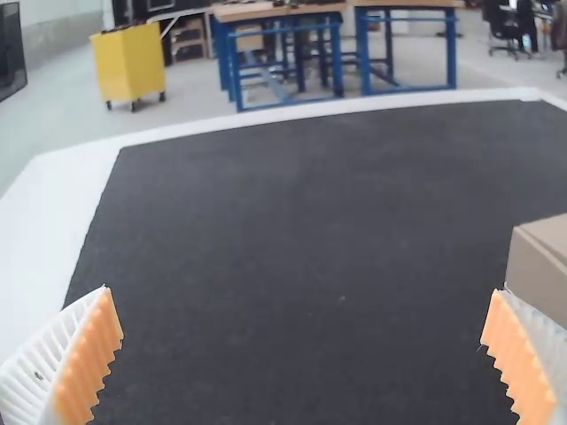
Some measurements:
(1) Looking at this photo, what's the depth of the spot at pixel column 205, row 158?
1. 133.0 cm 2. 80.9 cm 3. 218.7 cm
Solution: 2. 80.9 cm
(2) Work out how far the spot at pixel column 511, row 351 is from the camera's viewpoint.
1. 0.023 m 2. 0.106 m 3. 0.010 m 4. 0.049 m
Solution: 2. 0.106 m
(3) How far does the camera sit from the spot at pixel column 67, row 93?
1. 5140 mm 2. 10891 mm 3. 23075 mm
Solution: 1. 5140 mm
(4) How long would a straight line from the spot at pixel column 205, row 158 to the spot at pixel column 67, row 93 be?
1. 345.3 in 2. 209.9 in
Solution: 2. 209.9 in
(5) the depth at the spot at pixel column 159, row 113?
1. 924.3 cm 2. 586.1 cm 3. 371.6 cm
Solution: 3. 371.6 cm
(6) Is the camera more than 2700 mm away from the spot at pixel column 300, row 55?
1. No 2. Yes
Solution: 2. Yes
